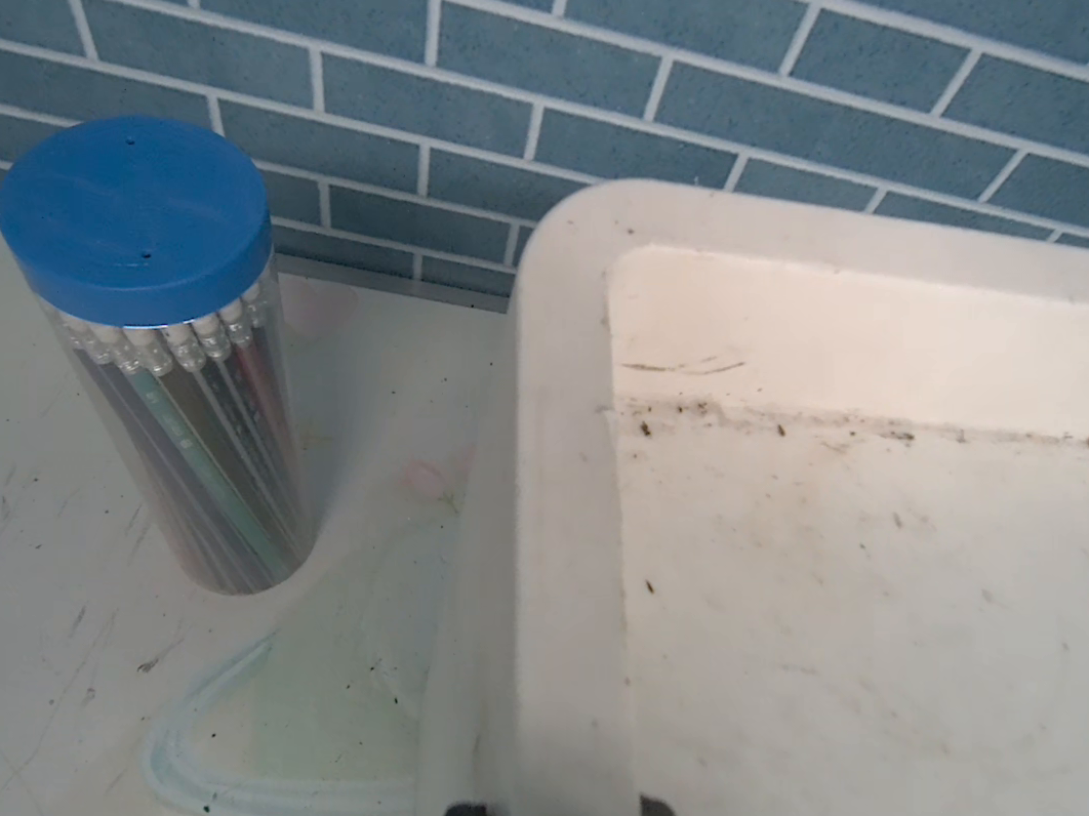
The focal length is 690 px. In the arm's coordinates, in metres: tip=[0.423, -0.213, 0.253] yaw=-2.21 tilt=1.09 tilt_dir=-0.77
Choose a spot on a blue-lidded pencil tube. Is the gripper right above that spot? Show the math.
Blue-lidded pencil tube: at (130, 204)
Where the gripper would land: (557, 812)
Gap right in the image ~ -0.110 m
Gap up in the image ~ 0.143 m
Image right, in the arm's axes = (cos(yaw), sin(yaw)) = (cos(-2.21), sin(-2.21)) = (-0.597, -0.803)
Image up, in the arm's axes = (-sin(yaw), cos(yaw)) = (0.803, -0.597)
Move = gap right * image right + gap up * image up = -0.110 * (-0.597, -0.803) + 0.143 * (0.803, -0.597) = (0.180, 0.003) m
Goal = tip + move = (0.423, -0.213) + (0.180, 0.003) = (0.603, -0.210) m
Distance to move = sqrt(0.180**2 + 0.003**2) = 0.180 m
Lined up (within 0.02 m)? 0.180 >= 0.02, so no
